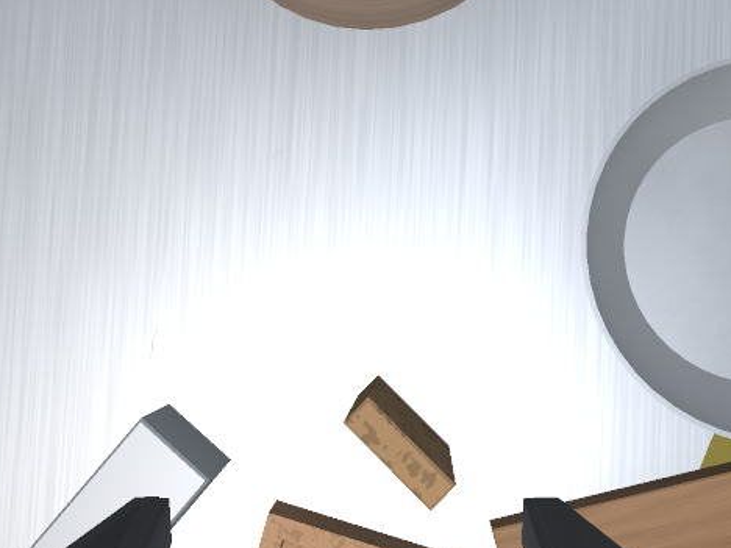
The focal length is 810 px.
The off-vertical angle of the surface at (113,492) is 90°.
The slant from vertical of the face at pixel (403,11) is 0°.
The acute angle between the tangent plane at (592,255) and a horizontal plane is 49°.
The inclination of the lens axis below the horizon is 86°.
